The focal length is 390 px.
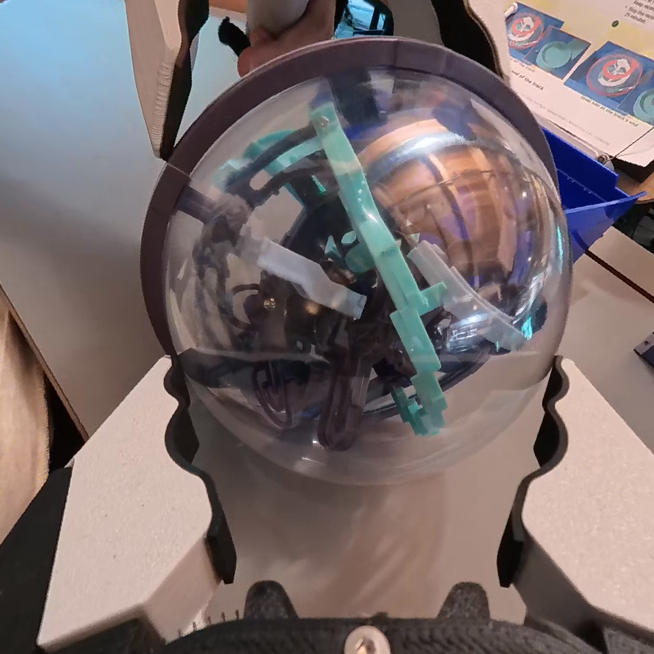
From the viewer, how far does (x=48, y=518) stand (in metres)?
0.072

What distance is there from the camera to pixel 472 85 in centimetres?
11.8

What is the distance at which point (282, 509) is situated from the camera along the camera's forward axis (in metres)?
0.182

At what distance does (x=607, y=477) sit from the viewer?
69 millimetres

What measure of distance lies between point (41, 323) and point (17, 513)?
0.098 m

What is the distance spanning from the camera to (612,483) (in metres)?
0.068

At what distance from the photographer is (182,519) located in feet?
0.226

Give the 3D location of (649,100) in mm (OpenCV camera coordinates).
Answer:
(346, -235, 416)

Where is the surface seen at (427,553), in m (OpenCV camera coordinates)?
(0.052, 0.116, 0.179)

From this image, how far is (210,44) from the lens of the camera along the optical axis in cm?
65.7

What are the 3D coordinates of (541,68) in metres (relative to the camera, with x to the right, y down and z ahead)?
(0.258, -0.297, 0.482)

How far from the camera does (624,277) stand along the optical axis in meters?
0.492

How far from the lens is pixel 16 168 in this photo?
0.324 metres

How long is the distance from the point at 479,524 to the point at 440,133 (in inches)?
7.51

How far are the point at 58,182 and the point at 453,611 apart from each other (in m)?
0.372
